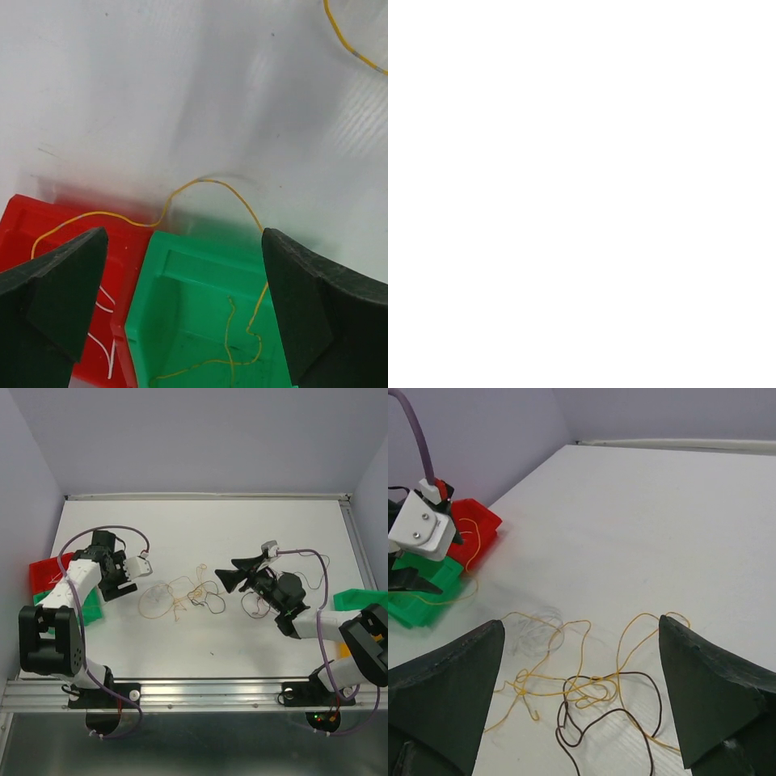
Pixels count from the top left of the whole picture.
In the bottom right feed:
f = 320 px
The depth of pixel column 565, row 731 is 30 centimetres.
From where the picture was taken, pixel column 565, row 536 is about 53 centimetres away.
The camera sees pixel column 731, row 431 at a depth of 53 centimetres.
Pixel column 444, row 424 sits 64 centimetres from the camera.
Comparing pixel column 656, row 701 with pixel column 540, row 597, the object at greater depth is pixel column 540, row 597.
Looking through the camera, pixel column 540, row 739 is about 31 centimetres away.
The distance from pixel column 656, row 701 to pixel column 444, row 424 is 65 centimetres.
distance from pixel column 565, row 536 to pixel column 565, row 731 is roughly 31 centimetres
